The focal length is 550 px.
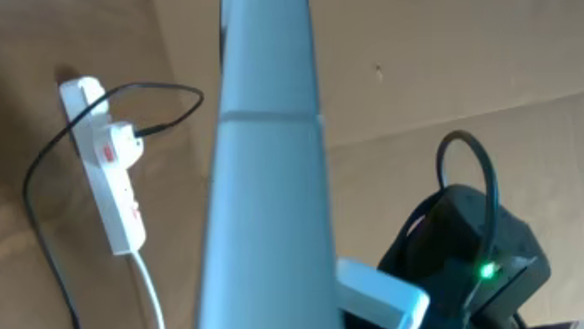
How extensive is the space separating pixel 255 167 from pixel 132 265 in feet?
2.083

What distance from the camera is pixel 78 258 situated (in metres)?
0.550

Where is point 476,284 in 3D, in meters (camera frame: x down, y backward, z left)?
(0.061, -0.281, -0.094)

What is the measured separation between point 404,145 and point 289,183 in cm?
93.1

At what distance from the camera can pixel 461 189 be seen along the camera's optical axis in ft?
1.040

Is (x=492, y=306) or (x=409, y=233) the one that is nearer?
(x=492, y=306)

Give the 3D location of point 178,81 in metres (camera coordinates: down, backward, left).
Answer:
(-0.152, -1.021, 0.213)

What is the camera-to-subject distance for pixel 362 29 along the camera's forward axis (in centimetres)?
96.1

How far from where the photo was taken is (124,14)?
84.0 centimetres

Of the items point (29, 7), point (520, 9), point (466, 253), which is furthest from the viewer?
point (520, 9)

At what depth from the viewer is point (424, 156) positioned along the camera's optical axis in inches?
38.89

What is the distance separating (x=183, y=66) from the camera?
1.014 meters

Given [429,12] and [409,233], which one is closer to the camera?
[409,233]

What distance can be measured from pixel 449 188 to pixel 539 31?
0.726 m

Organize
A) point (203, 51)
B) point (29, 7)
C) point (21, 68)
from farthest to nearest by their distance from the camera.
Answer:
point (203, 51) > point (29, 7) > point (21, 68)

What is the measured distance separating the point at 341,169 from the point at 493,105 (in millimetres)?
278

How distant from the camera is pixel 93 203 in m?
0.610

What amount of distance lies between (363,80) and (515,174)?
0.311m

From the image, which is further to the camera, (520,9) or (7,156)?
(520,9)

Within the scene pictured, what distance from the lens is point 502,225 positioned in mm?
306

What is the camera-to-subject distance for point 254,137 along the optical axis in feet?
0.278

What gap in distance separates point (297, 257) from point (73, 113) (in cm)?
58.0

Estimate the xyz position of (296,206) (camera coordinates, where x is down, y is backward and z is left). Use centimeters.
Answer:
(0.6, -7.7, 0.0)
